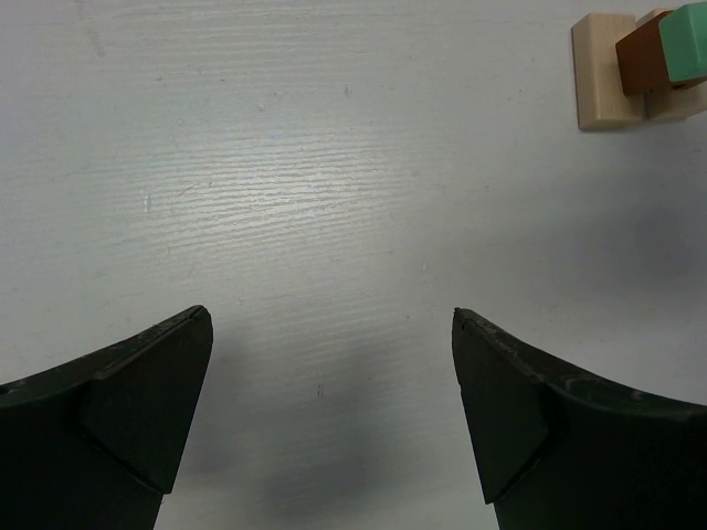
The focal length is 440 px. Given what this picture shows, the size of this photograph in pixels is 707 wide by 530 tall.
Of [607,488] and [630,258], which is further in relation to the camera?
[630,258]

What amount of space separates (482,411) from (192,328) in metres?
0.087

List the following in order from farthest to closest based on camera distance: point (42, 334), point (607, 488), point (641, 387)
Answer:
point (641, 387), point (42, 334), point (607, 488)

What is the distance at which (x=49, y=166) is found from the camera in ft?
0.638

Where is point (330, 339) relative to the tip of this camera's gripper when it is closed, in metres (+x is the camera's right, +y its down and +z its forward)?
(-0.002, 0.018, 0.068)

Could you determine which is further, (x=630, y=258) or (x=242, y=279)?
(x=630, y=258)

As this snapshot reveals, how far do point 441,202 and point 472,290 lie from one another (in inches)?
1.97

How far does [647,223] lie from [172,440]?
274 millimetres

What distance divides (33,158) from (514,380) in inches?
8.52

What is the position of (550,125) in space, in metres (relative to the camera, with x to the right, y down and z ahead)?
(0.116, -0.081, 0.243)

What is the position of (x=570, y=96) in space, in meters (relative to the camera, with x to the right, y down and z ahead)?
(0.129, -0.099, 0.246)

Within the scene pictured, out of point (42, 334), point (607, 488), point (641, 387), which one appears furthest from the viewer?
point (641, 387)

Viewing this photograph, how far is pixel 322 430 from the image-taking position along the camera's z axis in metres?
0.216

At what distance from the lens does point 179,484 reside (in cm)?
20.3

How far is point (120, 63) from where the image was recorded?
201 millimetres

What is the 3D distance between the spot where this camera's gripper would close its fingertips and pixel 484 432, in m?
0.061

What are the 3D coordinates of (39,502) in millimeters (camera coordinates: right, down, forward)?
(-50, 38, 70)

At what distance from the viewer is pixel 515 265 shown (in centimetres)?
23.7

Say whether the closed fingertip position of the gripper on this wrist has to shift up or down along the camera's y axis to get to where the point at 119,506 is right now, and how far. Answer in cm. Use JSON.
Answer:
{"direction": "down", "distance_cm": 3.4}

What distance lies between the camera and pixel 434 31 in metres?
0.231

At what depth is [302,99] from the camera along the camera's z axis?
0.712ft

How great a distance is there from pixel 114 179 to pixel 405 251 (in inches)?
5.70

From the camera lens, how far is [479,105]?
23.5 centimetres

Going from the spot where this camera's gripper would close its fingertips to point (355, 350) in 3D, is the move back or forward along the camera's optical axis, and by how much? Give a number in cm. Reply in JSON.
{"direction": "forward", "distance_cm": 7.0}

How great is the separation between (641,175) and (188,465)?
11.60 inches

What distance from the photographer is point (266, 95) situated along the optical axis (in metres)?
0.214

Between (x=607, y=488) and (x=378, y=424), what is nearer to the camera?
(x=607, y=488)
